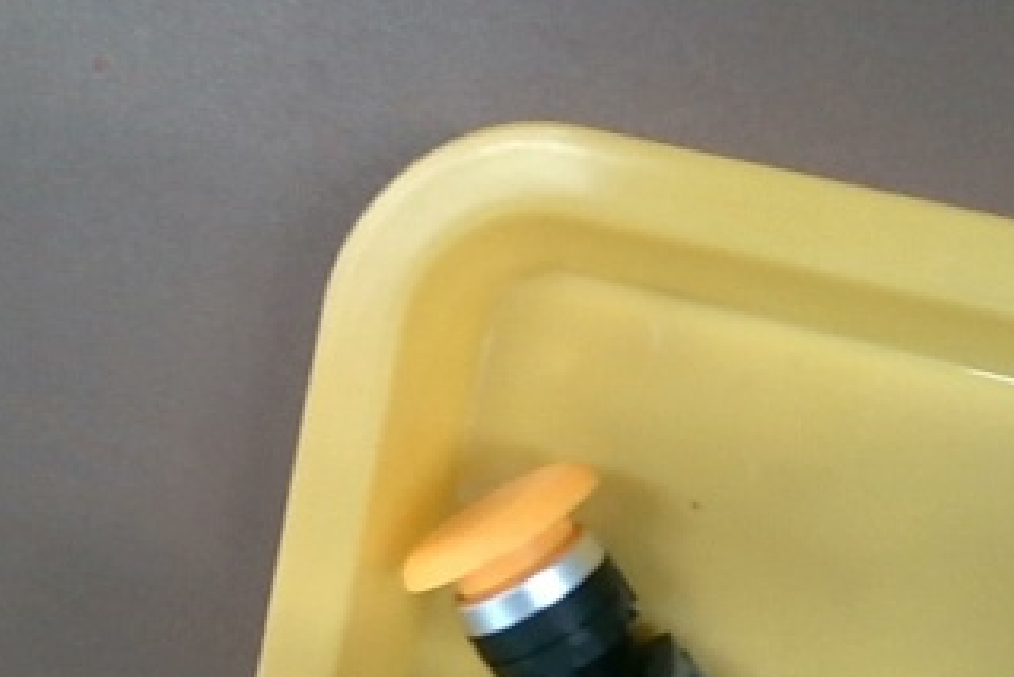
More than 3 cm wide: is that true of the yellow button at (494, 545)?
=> no
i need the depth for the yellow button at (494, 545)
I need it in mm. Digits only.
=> 200
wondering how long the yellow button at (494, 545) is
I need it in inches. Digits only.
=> 1.4
